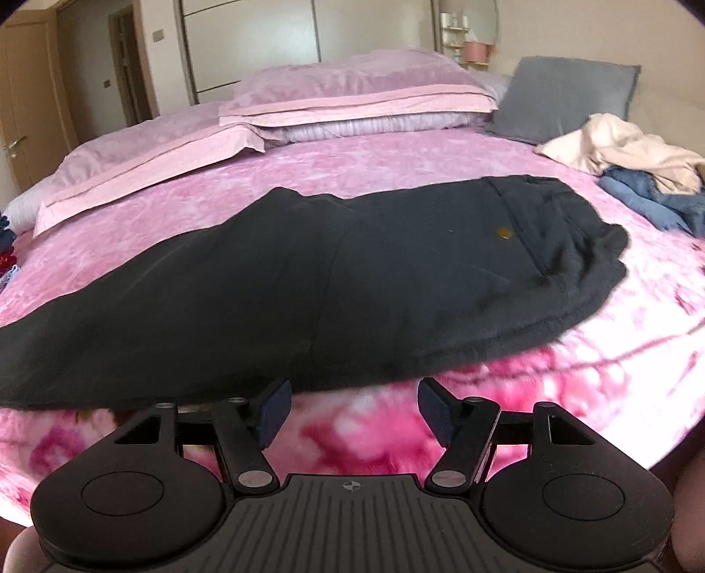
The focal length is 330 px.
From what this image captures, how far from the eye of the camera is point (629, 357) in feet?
0.604

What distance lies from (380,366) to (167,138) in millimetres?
803

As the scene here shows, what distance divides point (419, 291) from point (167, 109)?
2.339m

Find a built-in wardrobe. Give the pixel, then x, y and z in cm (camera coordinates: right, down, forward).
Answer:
(246, 39), at (-67.7, -168.4, 149.9)

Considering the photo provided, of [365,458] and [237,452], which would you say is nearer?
[237,452]

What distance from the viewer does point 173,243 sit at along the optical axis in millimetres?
294

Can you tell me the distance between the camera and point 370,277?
242 mm

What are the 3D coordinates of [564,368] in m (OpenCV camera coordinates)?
(0.143, 0.042, 0.188)

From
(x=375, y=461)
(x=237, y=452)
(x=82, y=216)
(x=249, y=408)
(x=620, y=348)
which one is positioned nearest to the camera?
(x=237, y=452)

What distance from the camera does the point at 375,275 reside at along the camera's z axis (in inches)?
9.53

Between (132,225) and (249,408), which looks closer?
(249,408)

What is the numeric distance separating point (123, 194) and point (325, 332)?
2.559 ft

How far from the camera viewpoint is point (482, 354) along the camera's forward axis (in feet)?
0.646

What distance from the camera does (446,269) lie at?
23.6 centimetres

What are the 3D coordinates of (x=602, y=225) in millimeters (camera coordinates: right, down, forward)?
(230, -74, 235)

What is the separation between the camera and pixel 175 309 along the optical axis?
23.5cm

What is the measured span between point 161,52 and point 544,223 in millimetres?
2417

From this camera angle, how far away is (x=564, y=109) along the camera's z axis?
0.561 meters
